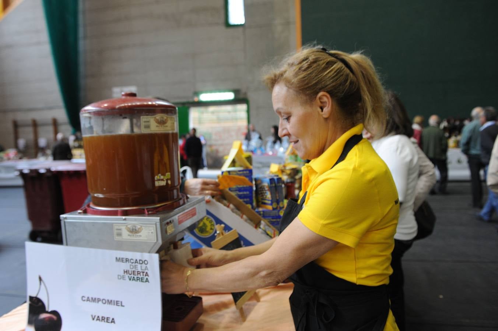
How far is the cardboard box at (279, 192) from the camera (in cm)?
234.6
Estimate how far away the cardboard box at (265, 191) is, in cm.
233.8
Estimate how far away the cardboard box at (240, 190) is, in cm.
223.2
